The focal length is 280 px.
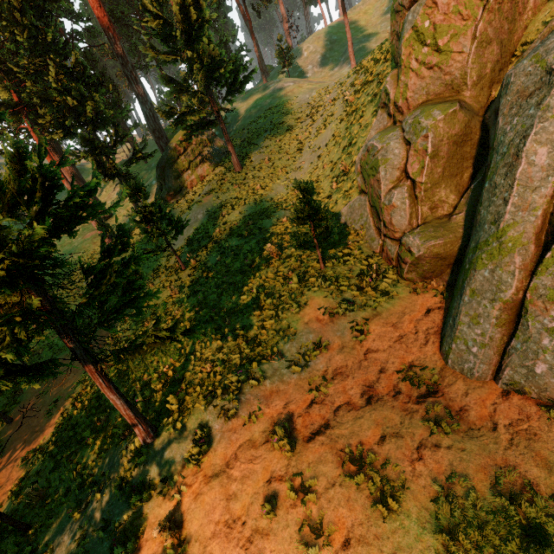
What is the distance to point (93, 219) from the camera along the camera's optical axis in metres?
7.00

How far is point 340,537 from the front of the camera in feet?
18.5

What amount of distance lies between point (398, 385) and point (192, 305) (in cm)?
1027

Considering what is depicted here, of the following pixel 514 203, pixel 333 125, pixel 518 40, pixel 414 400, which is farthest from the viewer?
pixel 333 125

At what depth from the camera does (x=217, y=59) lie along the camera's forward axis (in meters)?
20.2

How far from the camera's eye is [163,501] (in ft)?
26.3

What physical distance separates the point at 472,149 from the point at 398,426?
8.80 meters

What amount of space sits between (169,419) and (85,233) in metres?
37.2

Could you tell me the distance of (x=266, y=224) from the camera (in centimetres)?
1711

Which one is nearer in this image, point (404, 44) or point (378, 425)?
point (378, 425)

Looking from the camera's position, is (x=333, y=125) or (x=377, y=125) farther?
(x=333, y=125)

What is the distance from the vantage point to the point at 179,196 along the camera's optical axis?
3319cm

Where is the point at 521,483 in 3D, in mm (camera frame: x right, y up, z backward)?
(4583, -3869, -5191)

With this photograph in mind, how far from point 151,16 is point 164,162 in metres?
12.9

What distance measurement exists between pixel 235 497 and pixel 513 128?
1124cm

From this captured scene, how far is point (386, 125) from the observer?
12039 mm

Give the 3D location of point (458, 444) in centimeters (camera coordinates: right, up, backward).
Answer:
(394, -364, -602)

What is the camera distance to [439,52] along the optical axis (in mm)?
9141

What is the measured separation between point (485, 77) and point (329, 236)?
7022mm

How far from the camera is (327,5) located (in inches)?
2512

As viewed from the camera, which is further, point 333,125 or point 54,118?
point 54,118

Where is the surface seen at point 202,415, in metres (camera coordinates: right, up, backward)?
(-2.40, -4.43, -8.89)

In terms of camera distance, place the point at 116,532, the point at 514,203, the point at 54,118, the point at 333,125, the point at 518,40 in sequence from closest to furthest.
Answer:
the point at 514,203 < the point at 116,532 < the point at 518,40 < the point at 333,125 < the point at 54,118
